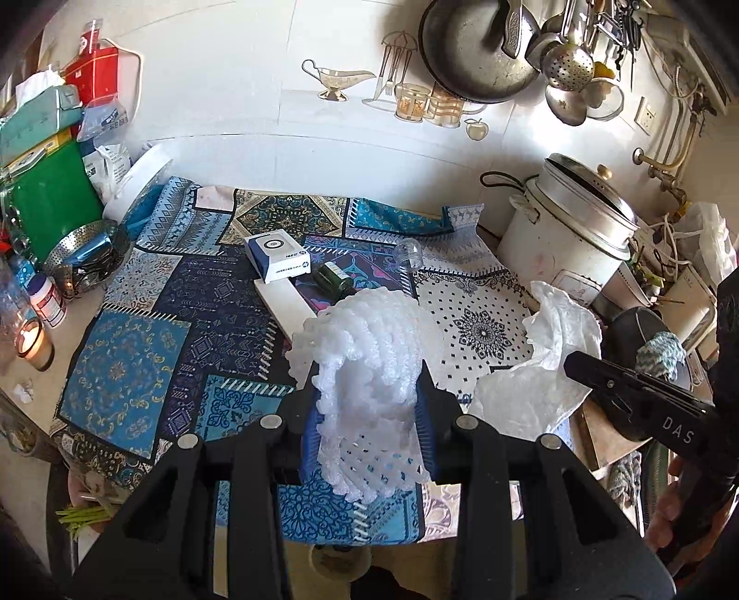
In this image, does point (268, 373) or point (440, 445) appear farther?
point (268, 373)

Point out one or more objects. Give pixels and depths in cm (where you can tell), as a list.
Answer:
- tabletop (610, 443)
- clear plastic cup (408, 255)
- small dark green bottle (334, 278): 40.5 cm
- tiled wall (259, 88): 38.0 cm
- flat white card (289, 307): 37.2 cm
- lit candle (33, 339)

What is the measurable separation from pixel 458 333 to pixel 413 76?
1.468 feet

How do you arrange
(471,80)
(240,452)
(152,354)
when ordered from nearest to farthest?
1. (240,452)
2. (152,354)
3. (471,80)

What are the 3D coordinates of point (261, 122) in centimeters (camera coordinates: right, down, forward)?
(-20.4, -32.9, 42.9)

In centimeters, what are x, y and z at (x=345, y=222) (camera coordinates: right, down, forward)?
(-5.1, -15.6, 57.0)

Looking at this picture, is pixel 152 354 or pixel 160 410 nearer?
pixel 160 410

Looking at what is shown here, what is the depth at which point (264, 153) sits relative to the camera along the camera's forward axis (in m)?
0.475

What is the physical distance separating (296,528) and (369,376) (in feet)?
0.734

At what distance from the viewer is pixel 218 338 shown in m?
0.334

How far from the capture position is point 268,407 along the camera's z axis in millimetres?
288

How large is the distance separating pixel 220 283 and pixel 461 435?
0.422 meters

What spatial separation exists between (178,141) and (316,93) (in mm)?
305

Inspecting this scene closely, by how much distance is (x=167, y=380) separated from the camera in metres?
0.273

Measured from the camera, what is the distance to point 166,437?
226 mm

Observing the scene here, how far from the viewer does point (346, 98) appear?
16.23 inches

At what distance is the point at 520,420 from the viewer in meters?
0.148

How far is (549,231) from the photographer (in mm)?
393
